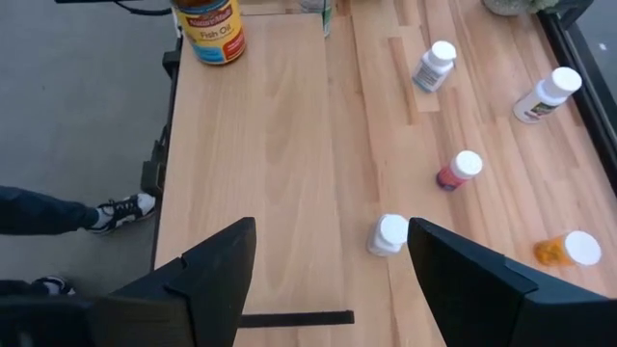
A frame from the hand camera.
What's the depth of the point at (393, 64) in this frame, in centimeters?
About 59.9cm from the camera.
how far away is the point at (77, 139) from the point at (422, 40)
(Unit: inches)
I get 61.4in.
